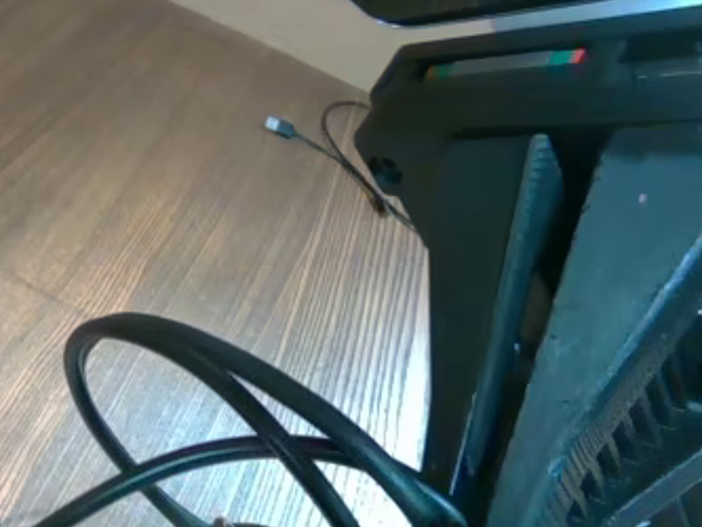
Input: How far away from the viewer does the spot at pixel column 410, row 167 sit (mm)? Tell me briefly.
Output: The depth of the spot at pixel column 410, row 167 is 136 millimeters.
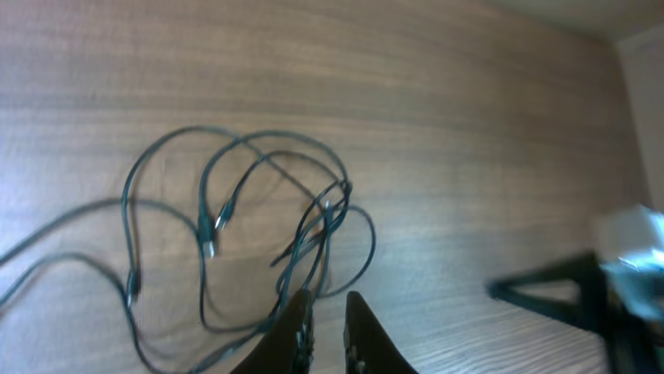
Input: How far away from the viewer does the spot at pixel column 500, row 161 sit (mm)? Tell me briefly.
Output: The depth of the spot at pixel column 500, row 161 is 531 millimeters.
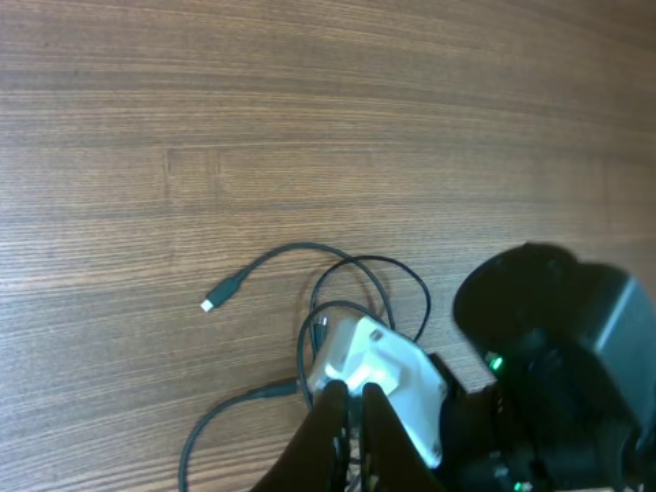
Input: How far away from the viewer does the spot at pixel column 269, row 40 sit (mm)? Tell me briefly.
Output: The depth of the spot at pixel column 269, row 40 is 380 millimeters.
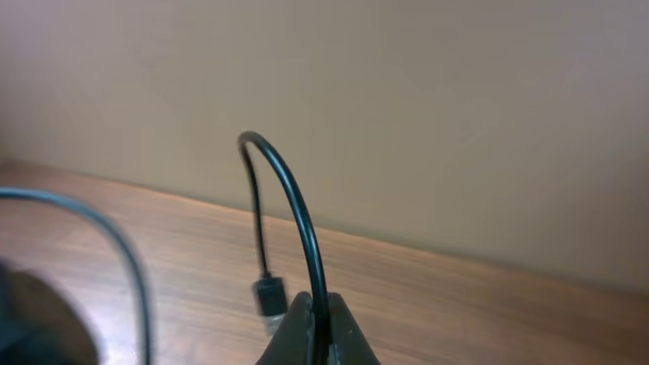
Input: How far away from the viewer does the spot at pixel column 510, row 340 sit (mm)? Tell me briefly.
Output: The depth of the spot at pixel column 510, row 340 is 583 millimeters.
